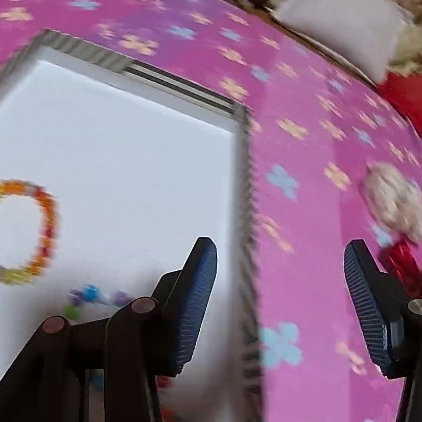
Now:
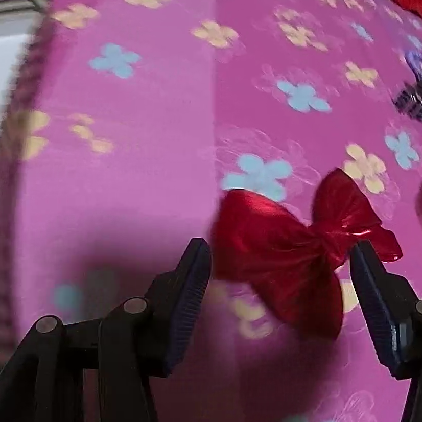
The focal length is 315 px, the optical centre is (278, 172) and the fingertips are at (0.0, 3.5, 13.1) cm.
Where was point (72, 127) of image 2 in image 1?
[265, 226]
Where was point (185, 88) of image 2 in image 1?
[326, 218]
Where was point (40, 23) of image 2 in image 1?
[241, 134]
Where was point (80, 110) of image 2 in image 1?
[269, 215]
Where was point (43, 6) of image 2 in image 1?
[240, 116]
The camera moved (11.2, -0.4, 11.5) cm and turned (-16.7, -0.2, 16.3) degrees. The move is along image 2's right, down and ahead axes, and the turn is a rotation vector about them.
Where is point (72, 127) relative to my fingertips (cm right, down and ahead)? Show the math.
In image 1: (265, 226)
Lens distortion: too large to triangulate
Depth by eye ≈ 15.4 cm
Right of the camera ≈ -12.0 cm
Down from the camera ≈ -2.6 cm
From the fingertips = (right, down, depth) - fingertips = (-12.0, -2.6, 15.4) - (0.0, 3.5, 13.1) = (-12.0, -6.1, 2.3) cm
Between the fingers? no
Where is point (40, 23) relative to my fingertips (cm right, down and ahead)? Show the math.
In image 1: (241, 134)
Lens distortion: too large to triangulate
Depth by eye ≈ 14.4 cm
Right of the camera ≈ -15.5 cm
Down from the camera ≈ -9.7 cm
From the fingertips = (right, down, depth) - fingertips = (-15.5, -9.7, 14.4) - (0.0, 3.5, 13.1) = (-15.5, -13.2, 1.3) cm
Between the fingers? no
